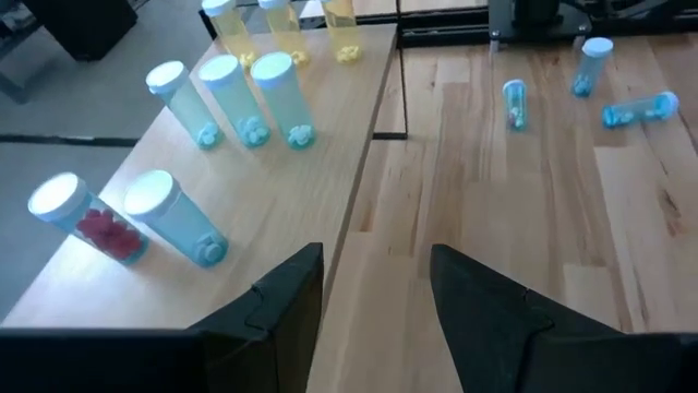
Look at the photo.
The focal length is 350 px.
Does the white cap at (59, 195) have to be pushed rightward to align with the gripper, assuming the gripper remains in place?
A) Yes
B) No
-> A
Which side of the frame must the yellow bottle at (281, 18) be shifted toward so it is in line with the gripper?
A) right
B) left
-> A
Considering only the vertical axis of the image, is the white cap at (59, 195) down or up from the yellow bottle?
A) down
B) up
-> A
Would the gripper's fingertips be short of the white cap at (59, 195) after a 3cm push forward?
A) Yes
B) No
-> A
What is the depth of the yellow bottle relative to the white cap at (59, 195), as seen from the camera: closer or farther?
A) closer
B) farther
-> B
